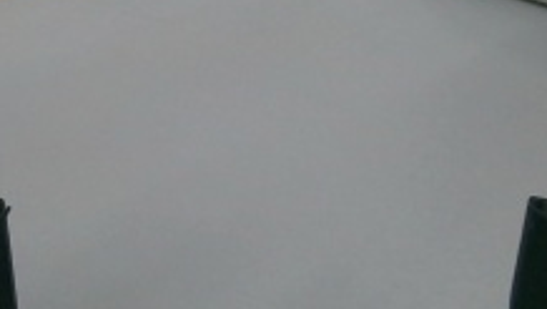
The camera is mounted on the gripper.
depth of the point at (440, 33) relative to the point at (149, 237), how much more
Roughly 6.0 inches farther from the camera.

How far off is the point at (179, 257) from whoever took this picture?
Approximately 7.6 inches.

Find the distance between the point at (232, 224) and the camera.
Estimated at 8.3 inches.

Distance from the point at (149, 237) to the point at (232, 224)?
Around 1.3 inches, point to point.

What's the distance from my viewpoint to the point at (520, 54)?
It's 13.2 inches away.

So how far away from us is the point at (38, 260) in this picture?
Around 7.4 inches.

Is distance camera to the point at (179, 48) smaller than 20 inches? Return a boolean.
True

